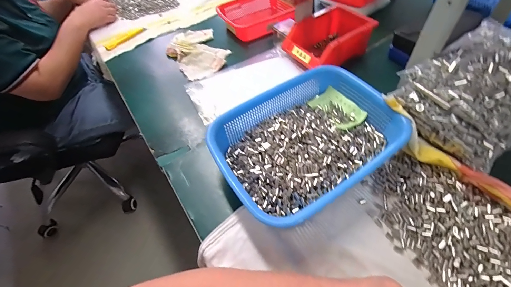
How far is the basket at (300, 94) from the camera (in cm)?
41.8
